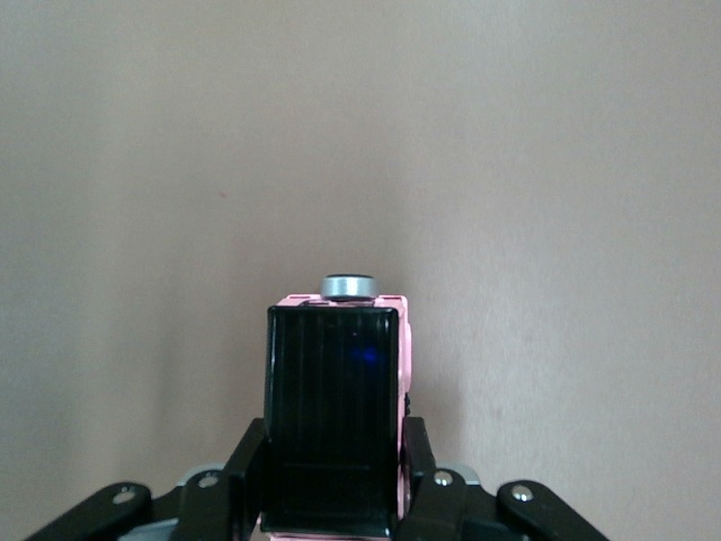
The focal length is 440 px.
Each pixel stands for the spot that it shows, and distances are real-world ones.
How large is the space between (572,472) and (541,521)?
0.359 feet

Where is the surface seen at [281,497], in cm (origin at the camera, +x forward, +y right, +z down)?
(13.3, -2.5, 6.8)

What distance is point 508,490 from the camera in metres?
0.11

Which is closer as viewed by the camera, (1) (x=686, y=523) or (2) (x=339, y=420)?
(2) (x=339, y=420)

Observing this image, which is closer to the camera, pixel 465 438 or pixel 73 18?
pixel 465 438

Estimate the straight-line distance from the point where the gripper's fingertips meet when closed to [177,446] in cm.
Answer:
8.5

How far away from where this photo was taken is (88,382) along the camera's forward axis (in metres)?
0.21

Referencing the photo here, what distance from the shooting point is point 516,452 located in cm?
18.9

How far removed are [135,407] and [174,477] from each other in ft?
0.12

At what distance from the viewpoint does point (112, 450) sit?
202 millimetres

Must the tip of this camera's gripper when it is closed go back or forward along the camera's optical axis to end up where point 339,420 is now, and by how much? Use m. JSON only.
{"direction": "back", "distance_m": 0.032}

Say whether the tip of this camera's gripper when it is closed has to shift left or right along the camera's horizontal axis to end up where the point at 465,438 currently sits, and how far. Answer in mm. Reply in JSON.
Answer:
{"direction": "right", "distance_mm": 55}

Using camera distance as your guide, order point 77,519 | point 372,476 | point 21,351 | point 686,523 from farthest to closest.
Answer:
point 21,351, point 686,523, point 372,476, point 77,519

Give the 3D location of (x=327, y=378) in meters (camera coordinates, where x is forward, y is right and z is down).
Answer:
(0.133, -0.011, 0.031)

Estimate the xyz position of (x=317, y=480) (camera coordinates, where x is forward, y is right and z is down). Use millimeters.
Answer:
(132, -14, 62)

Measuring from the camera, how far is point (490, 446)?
0.623 ft

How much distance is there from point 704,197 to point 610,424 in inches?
4.33

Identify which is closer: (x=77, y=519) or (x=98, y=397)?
(x=77, y=519)

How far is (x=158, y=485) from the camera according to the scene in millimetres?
199

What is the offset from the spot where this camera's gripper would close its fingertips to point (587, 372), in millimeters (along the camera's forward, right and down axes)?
(27, 109, -19)

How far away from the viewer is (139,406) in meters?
0.20

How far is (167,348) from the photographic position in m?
0.20

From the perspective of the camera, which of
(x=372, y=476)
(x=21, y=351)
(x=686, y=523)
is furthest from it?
(x=21, y=351)

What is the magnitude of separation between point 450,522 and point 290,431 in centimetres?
5.7

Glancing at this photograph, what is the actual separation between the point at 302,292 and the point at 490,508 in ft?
0.40

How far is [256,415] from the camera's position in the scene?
198 millimetres

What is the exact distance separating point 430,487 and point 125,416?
6.23 inches
